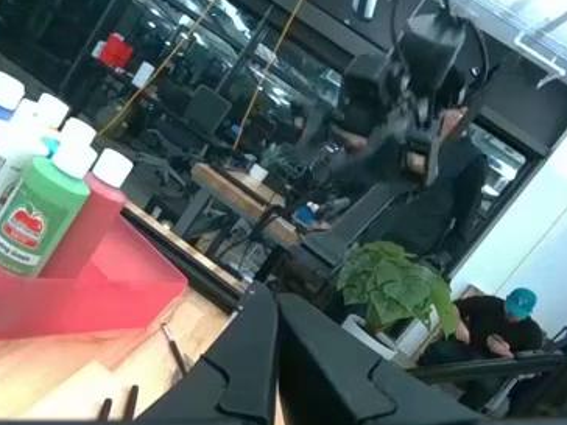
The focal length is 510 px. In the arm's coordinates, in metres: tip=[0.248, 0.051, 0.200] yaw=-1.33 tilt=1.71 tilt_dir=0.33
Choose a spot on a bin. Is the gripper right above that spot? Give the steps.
Bin: at (100, 288)
Where the gripper would land: below the image
Offset right in the image ≈ -0.054 m
Offset up in the image ≈ 0.328 m
Image right, in the arm's axes = (cos(yaw), sin(yaw)) = (cos(-1.33), sin(-1.33)) = (0.238, -0.971)
Image up, in the arm's axes = (-sin(yaw), cos(yaw)) = (0.971, 0.238)
Move = offset right · image right + offset up · image up = -0.054 · (0.238, -0.971) + 0.328 · (0.971, 0.238) = (0.306, 0.130) m
Target = tip + move = (0.248, 0.051) + (0.306, 0.130) = (0.554, 0.181) m
Length of the move = √(0.306² + 0.130²) = 0.332 m
Lined up (within 0.02 m)? 0.332 ≥ 0.02, so no
